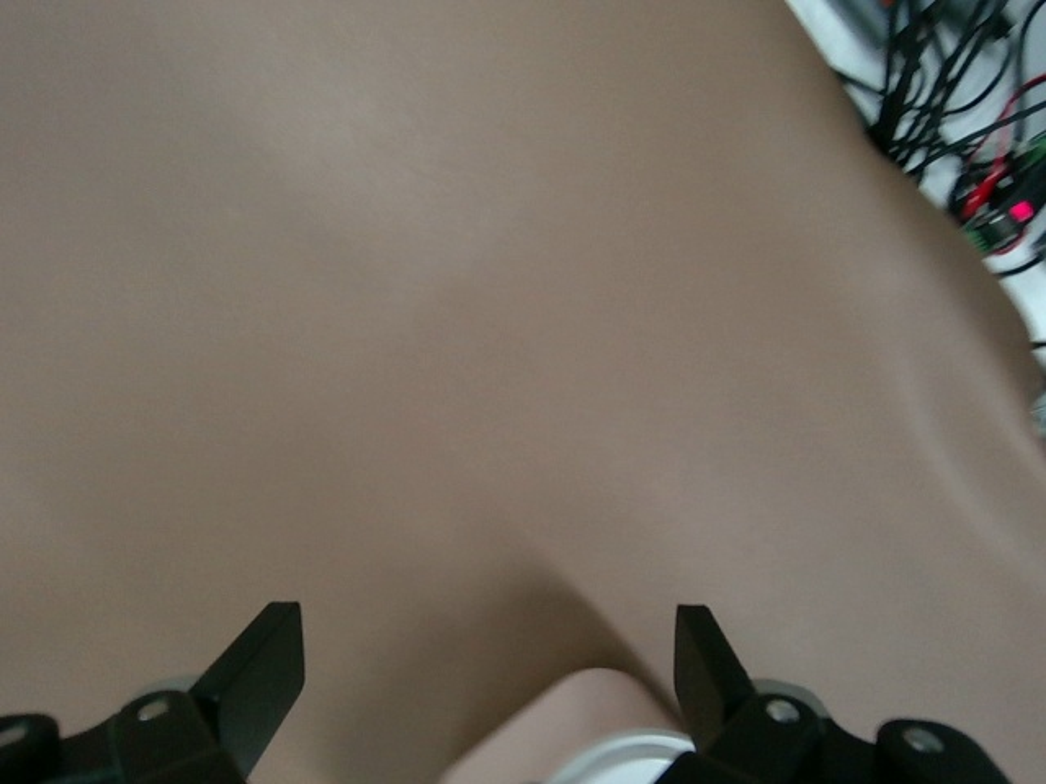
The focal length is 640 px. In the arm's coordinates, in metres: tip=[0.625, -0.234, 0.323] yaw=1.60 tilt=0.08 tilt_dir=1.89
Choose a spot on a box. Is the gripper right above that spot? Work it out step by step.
Box: pixel (589, 719)
Going straight down, the gripper lands at: (484, 453)
Error right in the image ~ 0.063 m
Error up in the image ~ -0.162 m
Image right, in the arm's axes = (cos(yaw), sin(yaw)) = (cos(1.60), sin(1.60)) = (-0.029, 1.000)
Image up, in the arm's axes = (-sin(yaw), cos(yaw)) = (-1.000, -0.029)
Move = error right * image right + error up * image up = 0.063 * (-0.029, 1.000) + (-0.162) * (-1.000, -0.029) = (0.160, 0.068) m
New position = tip + move = (0.625, -0.234) + (0.160, 0.068) = (0.785, -0.166) m
Length of the move = sqrt(0.160**2 + 0.068**2) = 0.174 m
Lined up (within 0.02 m)? 0.174 >= 0.02, so no
